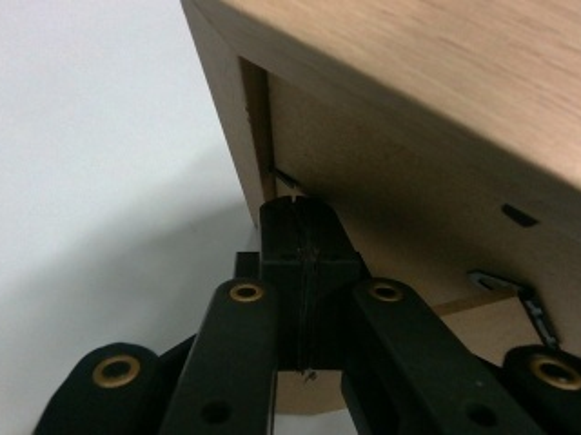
Prompt: In this picture, how far from the camera is the spot at (240, 334)?
Response: 0.062m

Prompt: Between the spot at (60, 167) and the spot at (37, 328), what's the distance?
Response: 0.069m

Prompt: What is the depth value of the spot at (37, 328)?
Response: 0.120m

Prompt: How far from the camera would you say the spot at (42, 316) is?
Response: 0.123m

Prompt: From the camera's point of view, which is nearer: the spot at (124, 325) or the spot at (60, 167)?
Response: the spot at (124, 325)

Prompt: What depth would a depth sensor at the camera report for the spot at (128, 86)?
Response: 0.192m

Prompt: Say the depth of the spot at (200, 379).
Response: 0.052m

